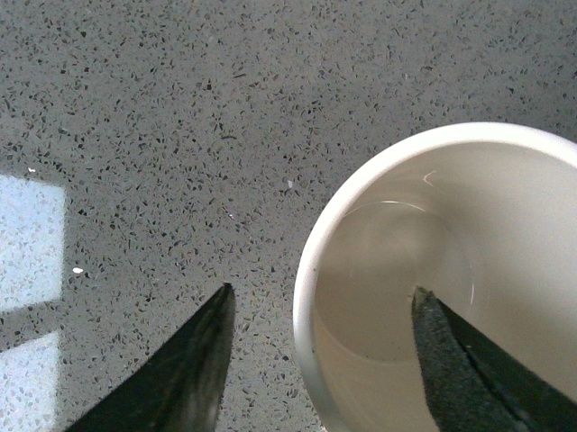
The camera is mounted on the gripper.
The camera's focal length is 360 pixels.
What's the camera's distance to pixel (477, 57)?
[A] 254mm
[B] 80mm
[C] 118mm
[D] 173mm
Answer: [D] 173mm
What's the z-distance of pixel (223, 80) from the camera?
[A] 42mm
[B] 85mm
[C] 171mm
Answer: [C] 171mm
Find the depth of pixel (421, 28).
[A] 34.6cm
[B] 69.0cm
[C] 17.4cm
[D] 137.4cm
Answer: [C] 17.4cm
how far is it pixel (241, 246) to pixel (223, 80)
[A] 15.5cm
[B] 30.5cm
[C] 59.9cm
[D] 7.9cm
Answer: [D] 7.9cm
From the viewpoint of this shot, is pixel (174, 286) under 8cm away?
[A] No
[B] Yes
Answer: [A] No
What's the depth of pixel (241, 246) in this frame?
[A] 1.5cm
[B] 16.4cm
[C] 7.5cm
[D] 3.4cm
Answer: [B] 16.4cm
